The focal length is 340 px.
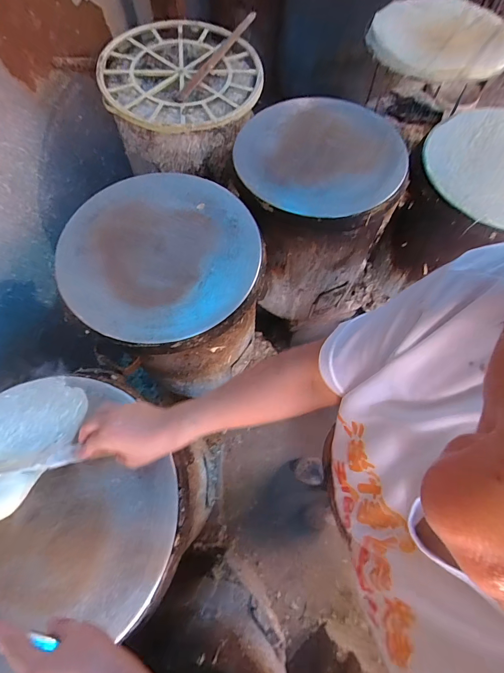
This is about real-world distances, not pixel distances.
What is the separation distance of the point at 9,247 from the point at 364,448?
0.969m

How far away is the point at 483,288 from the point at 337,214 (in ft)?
1.741

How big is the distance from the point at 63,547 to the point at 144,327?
33.0 centimetres

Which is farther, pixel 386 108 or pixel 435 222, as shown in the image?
pixel 386 108

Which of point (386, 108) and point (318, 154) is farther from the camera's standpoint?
point (386, 108)

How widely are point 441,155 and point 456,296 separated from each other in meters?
0.747

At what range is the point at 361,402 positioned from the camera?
1.022 feet

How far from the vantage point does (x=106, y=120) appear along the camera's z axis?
1.089m

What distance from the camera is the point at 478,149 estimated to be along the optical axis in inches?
31.09

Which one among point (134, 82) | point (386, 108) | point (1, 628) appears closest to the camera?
point (1, 628)

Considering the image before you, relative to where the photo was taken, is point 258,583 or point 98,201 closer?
point 98,201

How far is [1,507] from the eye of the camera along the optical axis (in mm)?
454

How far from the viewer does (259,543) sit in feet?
4.088

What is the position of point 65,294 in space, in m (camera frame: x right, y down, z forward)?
(-0.332, -0.074, 0.604)

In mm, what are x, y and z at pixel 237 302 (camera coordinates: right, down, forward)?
(-27, -62, 615)

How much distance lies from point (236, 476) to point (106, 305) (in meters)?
0.962

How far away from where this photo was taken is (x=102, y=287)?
59.9cm

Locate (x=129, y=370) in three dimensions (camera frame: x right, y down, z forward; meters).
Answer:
(-0.248, 0.068, 0.687)

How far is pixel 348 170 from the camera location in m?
0.732

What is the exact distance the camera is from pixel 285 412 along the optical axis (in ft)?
1.367

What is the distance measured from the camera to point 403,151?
0.758 metres

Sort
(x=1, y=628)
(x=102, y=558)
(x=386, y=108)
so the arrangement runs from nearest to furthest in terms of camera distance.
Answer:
(x=1, y=628) → (x=102, y=558) → (x=386, y=108)

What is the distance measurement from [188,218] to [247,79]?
514 mm
